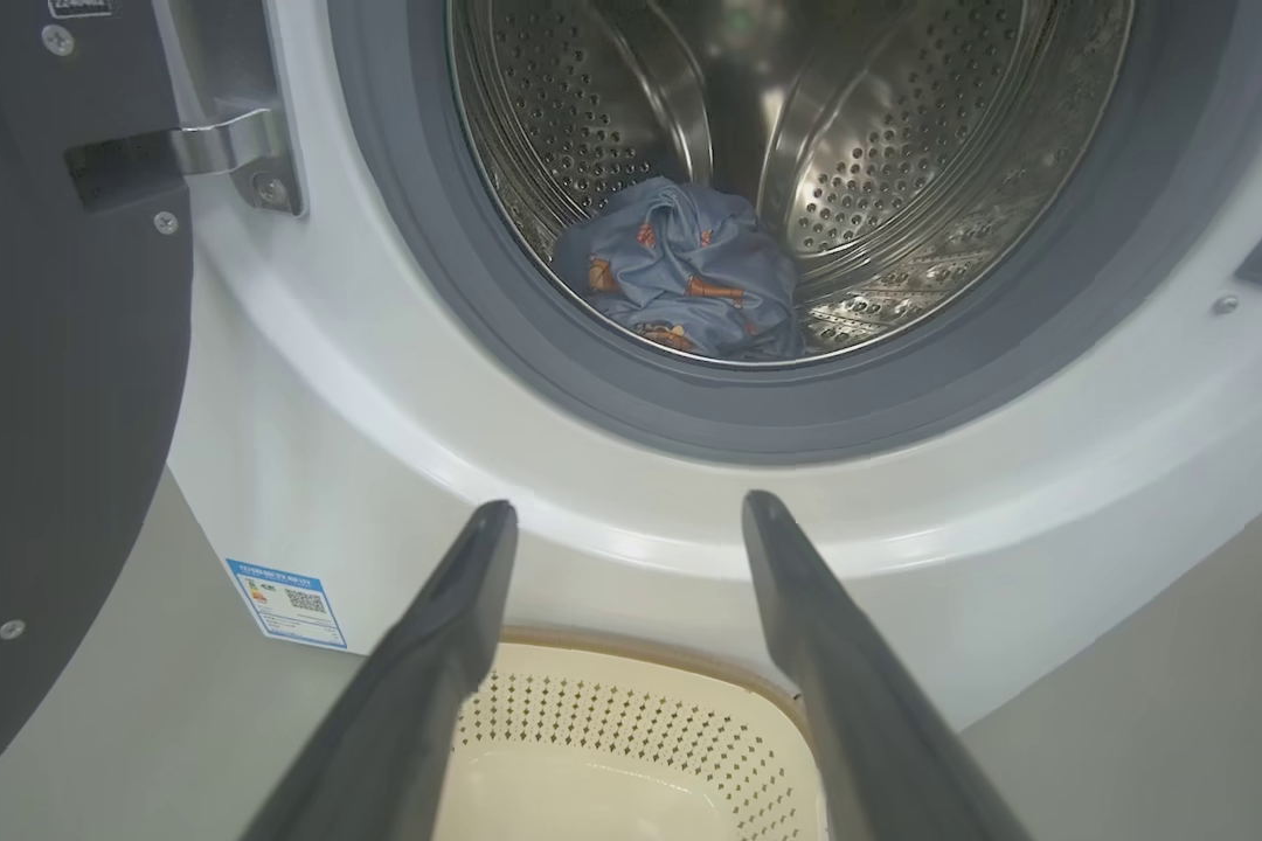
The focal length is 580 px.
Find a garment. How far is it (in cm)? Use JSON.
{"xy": [674, 264], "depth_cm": 37.6}
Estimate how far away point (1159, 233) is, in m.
0.211
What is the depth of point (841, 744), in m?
0.068
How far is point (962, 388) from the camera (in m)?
0.267
